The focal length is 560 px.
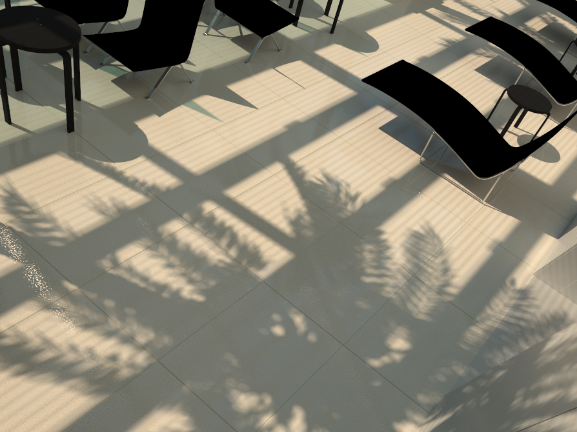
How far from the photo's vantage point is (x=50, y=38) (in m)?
4.81

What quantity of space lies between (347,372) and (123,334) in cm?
162

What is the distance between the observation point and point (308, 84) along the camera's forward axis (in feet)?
22.9

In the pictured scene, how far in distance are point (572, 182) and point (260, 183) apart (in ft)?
12.9

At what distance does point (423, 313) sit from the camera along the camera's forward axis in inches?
183

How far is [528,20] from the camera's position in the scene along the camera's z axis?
10.6 meters

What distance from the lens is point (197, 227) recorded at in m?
4.74

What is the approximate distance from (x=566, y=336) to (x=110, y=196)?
355 cm

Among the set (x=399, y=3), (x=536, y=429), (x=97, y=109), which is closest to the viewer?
(x=536, y=429)

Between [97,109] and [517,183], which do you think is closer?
[97,109]

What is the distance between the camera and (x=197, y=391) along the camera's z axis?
11.8 feet

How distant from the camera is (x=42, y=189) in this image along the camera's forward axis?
4622 mm

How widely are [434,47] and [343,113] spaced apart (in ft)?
9.14

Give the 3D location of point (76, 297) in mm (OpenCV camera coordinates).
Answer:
(-1496, 570, 3912)

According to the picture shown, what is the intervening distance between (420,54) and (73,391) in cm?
682

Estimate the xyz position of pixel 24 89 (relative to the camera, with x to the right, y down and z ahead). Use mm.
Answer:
(-2470, -1160, 5527)

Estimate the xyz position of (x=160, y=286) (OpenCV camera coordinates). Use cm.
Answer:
(-96, 52, 418)

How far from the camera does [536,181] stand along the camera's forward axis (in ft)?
22.0

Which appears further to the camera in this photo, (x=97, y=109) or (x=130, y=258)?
(x=97, y=109)

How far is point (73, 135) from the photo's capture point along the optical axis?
17.1 feet

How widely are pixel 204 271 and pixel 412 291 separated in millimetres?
1796

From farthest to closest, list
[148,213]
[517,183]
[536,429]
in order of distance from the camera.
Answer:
[517,183] → [148,213] → [536,429]

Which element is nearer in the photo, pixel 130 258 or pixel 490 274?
pixel 130 258
